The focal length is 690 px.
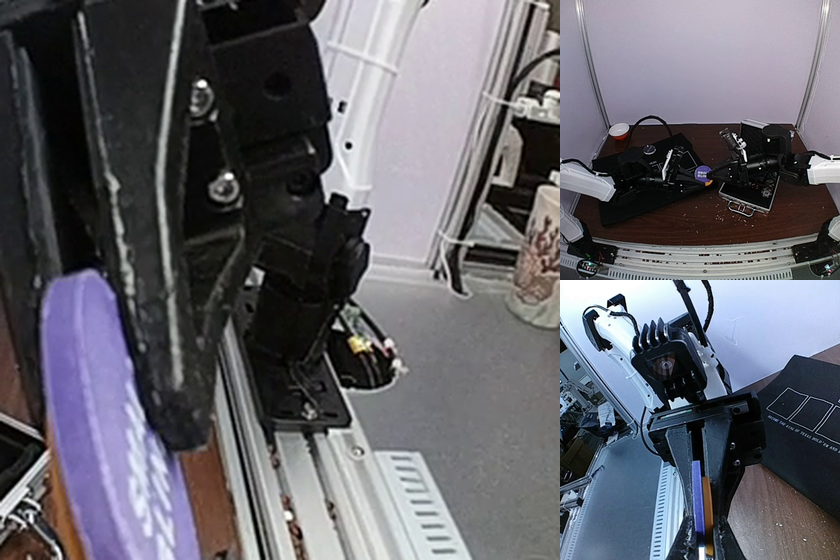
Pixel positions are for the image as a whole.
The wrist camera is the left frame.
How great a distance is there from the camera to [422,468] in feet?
1.595

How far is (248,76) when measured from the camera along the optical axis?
144 mm

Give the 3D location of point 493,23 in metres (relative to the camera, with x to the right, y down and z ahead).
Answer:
(0.240, -0.272, 0.692)

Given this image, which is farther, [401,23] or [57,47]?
[401,23]

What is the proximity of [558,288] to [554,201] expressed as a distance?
0.314 ft

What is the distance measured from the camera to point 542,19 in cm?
68.1

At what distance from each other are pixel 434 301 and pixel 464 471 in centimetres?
27.9

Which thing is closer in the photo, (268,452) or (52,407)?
(52,407)

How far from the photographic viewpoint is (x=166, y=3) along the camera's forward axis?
11.4cm

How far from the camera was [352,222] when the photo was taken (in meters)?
0.489

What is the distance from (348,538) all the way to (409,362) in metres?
0.234

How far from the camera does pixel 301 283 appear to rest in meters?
0.496

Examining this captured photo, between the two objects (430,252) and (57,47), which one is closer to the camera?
(57,47)

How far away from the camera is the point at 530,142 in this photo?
1.311 m

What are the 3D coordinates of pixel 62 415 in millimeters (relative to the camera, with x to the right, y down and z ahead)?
(-23, 15, 69)

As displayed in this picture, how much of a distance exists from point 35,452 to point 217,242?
0.270m

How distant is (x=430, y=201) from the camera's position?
781 millimetres
